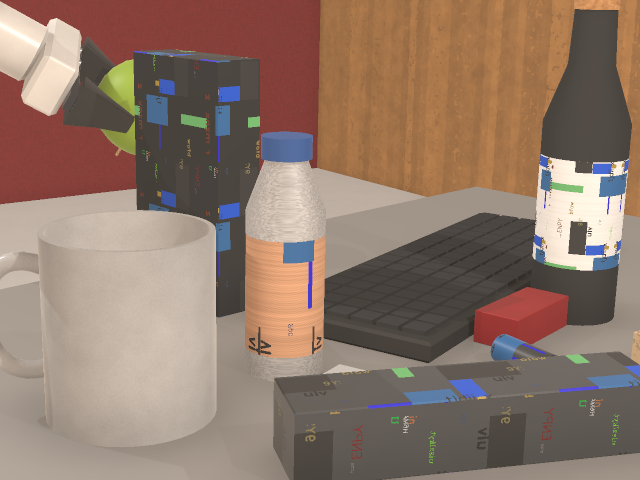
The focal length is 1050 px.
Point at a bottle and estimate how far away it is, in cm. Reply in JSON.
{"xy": [285, 262], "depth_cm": 59.8}
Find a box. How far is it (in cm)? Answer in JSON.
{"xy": [200, 149], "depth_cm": 71.1}
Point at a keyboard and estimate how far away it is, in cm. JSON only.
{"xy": [429, 287], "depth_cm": 75.0}
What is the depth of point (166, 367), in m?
0.525
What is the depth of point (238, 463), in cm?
51.4
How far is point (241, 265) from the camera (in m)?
0.732
